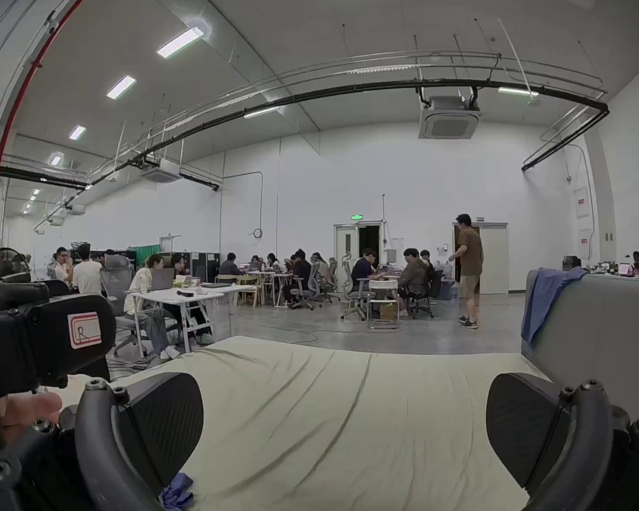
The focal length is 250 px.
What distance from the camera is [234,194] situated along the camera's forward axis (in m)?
9.069

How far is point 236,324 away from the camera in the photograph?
13.438 feet

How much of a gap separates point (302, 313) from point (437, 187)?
17.247 ft

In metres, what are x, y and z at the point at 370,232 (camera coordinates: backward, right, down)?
(-7.425, 1.502, -0.682)

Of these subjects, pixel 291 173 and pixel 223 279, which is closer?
pixel 223 279

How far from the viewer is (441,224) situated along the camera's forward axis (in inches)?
263.88

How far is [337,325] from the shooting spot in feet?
13.378

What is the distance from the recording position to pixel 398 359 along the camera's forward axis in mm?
1341

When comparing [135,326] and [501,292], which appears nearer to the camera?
[135,326]

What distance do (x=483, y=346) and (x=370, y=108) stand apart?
6.733 metres

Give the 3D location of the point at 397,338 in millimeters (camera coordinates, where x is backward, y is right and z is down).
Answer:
(-3241, 1060, 1149)

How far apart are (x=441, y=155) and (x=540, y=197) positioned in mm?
3408

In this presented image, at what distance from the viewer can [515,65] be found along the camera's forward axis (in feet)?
10.298

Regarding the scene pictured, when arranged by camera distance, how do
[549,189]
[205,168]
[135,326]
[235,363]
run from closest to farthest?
[235,363], [135,326], [549,189], [205,168]

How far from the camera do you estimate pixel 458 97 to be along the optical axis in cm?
313.1

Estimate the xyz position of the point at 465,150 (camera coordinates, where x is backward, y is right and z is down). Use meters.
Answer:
(-6.435, 4.363, -3.235)

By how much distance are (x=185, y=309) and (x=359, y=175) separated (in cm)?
679.4

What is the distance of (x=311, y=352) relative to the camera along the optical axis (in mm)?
1498

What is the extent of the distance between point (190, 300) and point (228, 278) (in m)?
3.950

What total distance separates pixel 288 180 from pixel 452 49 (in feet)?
20.606

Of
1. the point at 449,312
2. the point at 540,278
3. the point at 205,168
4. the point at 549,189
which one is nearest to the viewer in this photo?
the point at 540,278

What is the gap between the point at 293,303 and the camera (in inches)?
214.40

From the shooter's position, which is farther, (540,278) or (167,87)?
(167,87)
